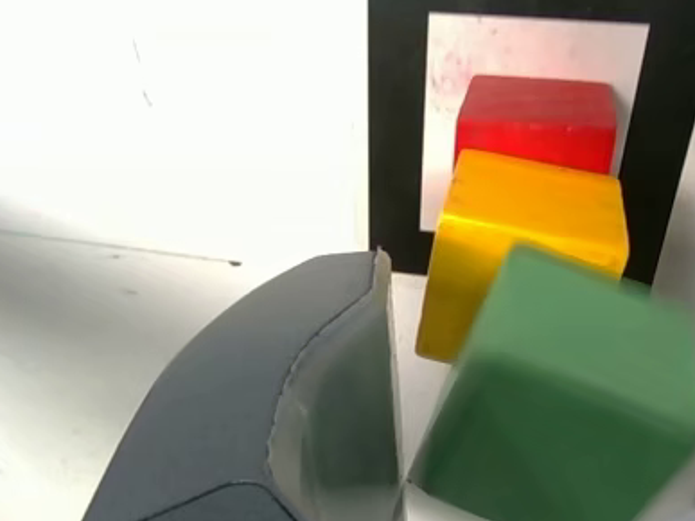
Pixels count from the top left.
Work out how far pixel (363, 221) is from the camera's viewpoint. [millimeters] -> Approximately 248 millimeters.
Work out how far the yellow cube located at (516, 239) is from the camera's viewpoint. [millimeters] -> Approximately 147 millimeters.
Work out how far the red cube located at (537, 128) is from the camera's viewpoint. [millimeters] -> Approximately 176 millimeters.
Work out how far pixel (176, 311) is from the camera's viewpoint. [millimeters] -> Approximately 291 millimeters.
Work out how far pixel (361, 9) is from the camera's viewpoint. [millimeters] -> Approximately 213 millimeters.
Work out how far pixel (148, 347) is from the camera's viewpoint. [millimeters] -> Approximately 306 millimeters.
